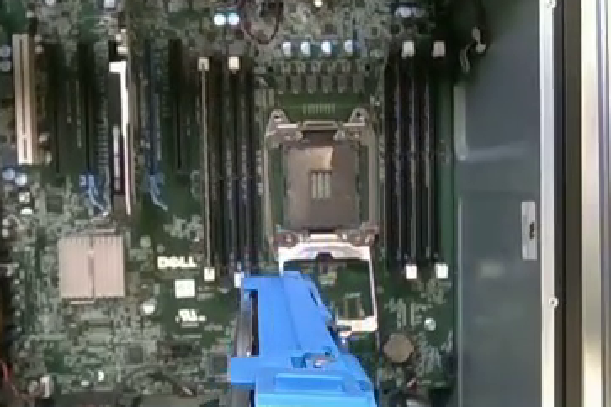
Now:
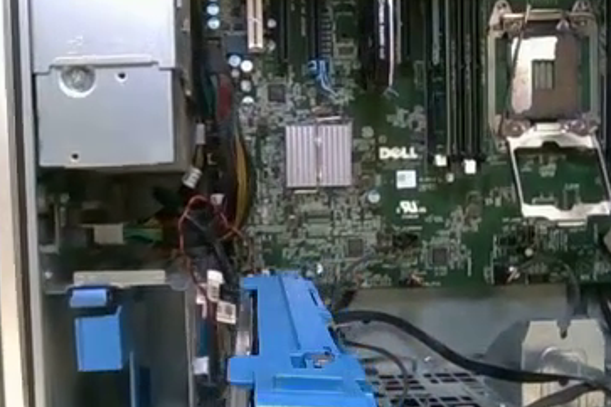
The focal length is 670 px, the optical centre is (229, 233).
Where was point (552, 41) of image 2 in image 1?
[329, 151]
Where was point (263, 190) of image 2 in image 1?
[43, 299]
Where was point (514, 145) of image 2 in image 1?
[286, 257]
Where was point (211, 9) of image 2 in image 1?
out of view
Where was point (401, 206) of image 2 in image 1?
[180, 314]
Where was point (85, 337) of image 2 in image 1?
out of view
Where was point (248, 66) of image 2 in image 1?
[22, 179]
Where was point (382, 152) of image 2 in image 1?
[161, 261]
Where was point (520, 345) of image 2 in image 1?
out of view
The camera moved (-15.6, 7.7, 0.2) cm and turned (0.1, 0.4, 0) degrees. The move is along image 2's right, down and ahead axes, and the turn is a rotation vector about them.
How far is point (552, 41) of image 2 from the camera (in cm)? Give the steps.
In image 1: (329, 151)
Lens distortion: small
Corrected for the turn = (329, 151) rotated by (-0.1, -0.4, 0) degrees = (324, 152)
Parallax in x = 324 - 552 = -228 px
Pixels from centre = 324 - 229 = 95 px
Depth = (focal length * move right - pixels from centre * move ahead) / parallax = (670 * (-15.6) - 95 * 0.2) / (-228) = (-10452 - 19) / (-228) = -10471 / (-228) = 45.9 cm
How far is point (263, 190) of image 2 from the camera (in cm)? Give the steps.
In image 1: (43, 299)
Lens distortion: small
Corrected for the turn = (43, 299) rotated by (-0.1, -0.4, 0) degrees = (38, 300)
Parallax in x = 38 - 263 = -225 px
Pixels from centre = 38 - 229 = -191 px
Depth = (focal length * move right - pixels from centre * move ahead) / parallax = (670 * (-15.6) - (-191) * 0.2) / (-225) = (-10452 - (-38.2)) / (-225) = -10413.8 / (-225) = 46.3 cm
